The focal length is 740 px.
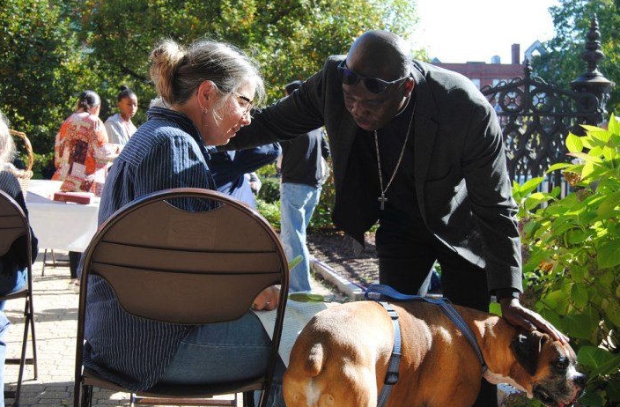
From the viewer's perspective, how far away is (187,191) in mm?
2075

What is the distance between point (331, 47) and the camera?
1543 centimetres

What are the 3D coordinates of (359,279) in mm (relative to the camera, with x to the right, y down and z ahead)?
(582, 891, 8656)

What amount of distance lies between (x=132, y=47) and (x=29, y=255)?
51.8ft

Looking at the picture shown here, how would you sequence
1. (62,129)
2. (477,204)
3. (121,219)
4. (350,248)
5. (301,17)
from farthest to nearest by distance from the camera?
(301,17)
(350,248)
(62,129)
(477,204)
(121,219)

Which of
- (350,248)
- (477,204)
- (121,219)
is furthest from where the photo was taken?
(350,248)

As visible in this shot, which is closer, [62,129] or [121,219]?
[121,219]

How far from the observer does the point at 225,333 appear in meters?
2.35

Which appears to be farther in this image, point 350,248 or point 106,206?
point 350,248

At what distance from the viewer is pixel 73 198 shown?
6658 millimetres

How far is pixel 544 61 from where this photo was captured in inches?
2111

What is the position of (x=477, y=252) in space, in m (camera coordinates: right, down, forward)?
(0.68, 0.20, 2.98)

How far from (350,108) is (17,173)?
3.38 metres

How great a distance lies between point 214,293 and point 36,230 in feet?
15.7

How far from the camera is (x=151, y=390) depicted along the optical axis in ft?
7.46

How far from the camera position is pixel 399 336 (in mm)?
2242

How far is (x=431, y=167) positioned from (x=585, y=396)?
3.55 feet

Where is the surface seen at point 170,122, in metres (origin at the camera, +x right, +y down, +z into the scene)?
(-0.46, -0.27, 2.47)

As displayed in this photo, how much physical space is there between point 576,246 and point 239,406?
2307 mm

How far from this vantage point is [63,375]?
5.02 m

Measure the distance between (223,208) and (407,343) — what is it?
0.69 m

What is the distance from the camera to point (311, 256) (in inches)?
410
